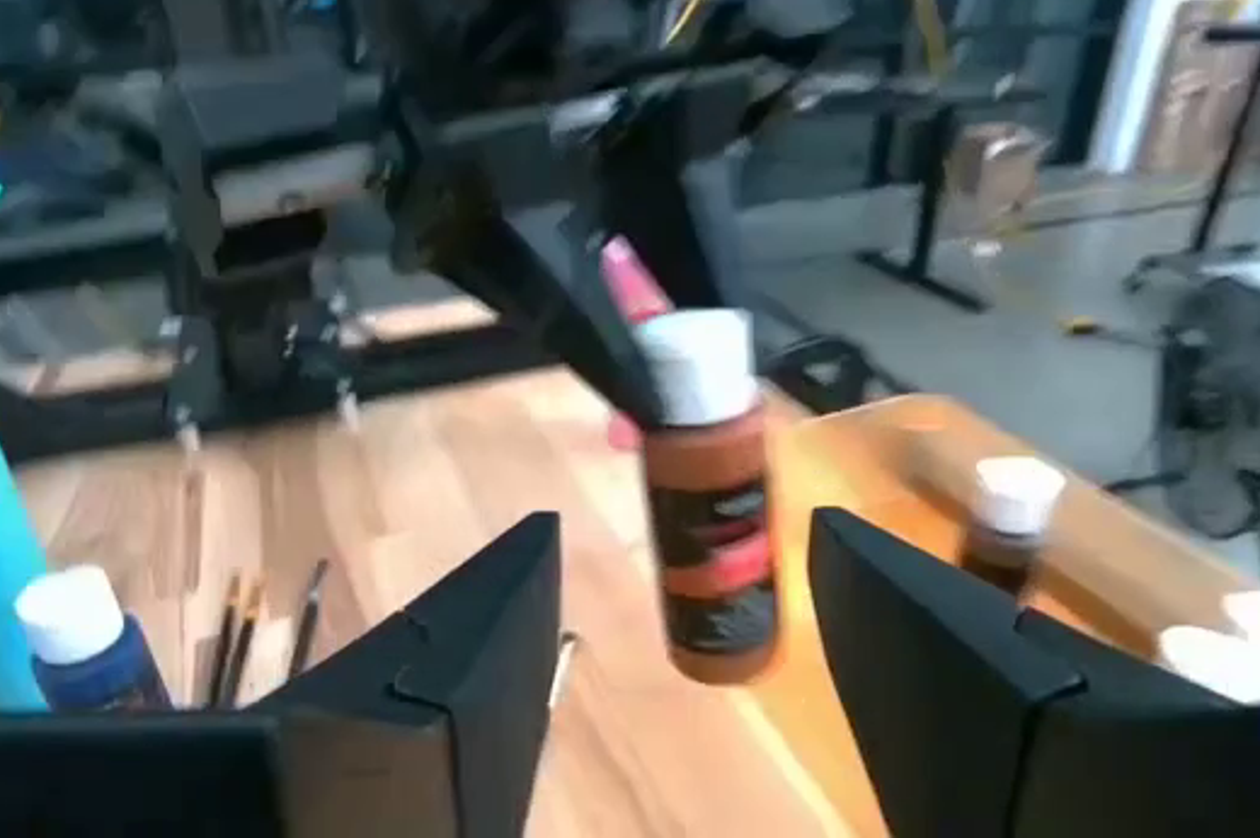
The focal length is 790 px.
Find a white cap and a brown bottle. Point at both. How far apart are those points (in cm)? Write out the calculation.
White cap: at (696, 342), depth: about 18.5 cm
Brown bottle: at (701, 454), depth: about 18.8 cm
Difference in the image plane: about 2.6 cm
Depth difference = 18.8 - 18.5 = 0.3 cm
Total distance = sqrt(difference in the image plane^2 + depth difference^2) = sqrt(2.6^2 + 0.3^2) = 2.6 cm
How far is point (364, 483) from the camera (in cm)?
50.4
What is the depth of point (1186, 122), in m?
4.184
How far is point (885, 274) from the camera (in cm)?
331.2
